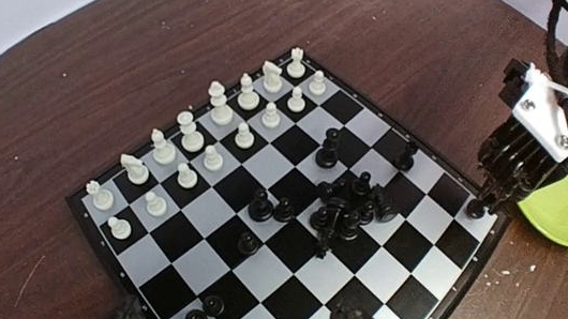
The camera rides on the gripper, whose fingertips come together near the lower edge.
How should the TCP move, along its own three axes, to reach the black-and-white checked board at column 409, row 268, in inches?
right 5.1 in, then down 4.1 in, then forward 4.3 in
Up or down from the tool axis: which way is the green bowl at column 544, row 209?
down
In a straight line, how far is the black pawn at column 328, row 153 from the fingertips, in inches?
about 8.5 in
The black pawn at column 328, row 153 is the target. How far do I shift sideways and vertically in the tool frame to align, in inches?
right 2.9 in, then down 2.0 in
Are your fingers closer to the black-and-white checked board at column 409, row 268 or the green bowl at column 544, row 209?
the black-and-white checked board
